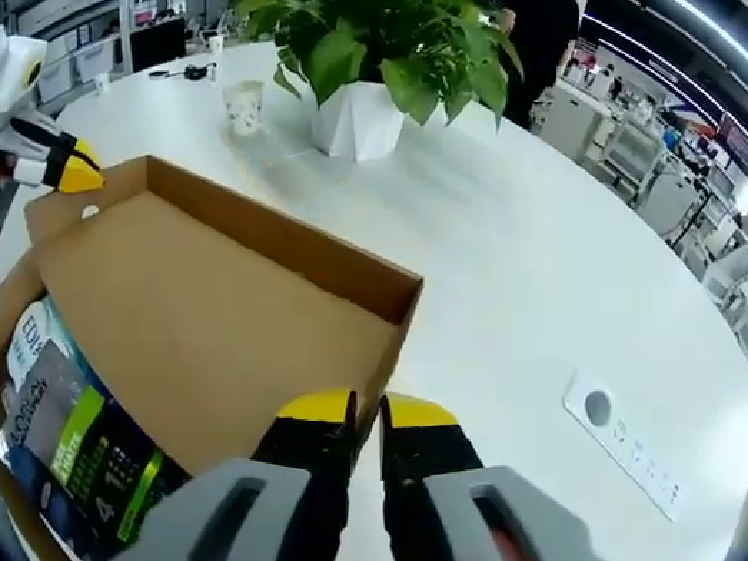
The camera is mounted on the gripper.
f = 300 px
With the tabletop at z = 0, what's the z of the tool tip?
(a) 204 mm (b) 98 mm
(b) 98 mm
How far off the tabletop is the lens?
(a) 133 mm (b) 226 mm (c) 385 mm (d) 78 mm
(b) 226 mm
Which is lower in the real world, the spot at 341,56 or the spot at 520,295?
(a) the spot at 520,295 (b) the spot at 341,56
(a) the spot at 520,295
